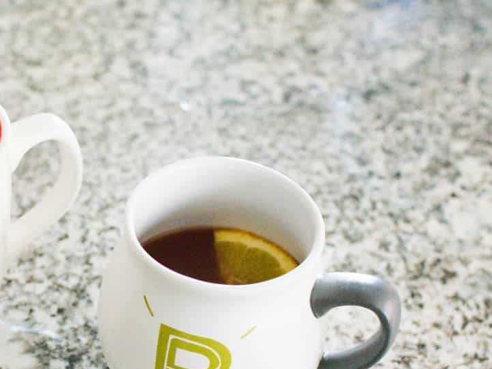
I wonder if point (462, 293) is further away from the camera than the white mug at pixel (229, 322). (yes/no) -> Yes
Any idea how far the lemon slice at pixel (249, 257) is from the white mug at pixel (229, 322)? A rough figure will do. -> Approx. 7 cm
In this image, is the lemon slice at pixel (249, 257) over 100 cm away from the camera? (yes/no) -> No
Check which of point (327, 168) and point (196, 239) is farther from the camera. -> Point (327, 168)
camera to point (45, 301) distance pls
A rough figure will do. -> Approx. 59 cm
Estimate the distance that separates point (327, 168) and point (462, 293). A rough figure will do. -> Approx. 12 cm
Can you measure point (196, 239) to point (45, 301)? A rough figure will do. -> Approx. 9 cm
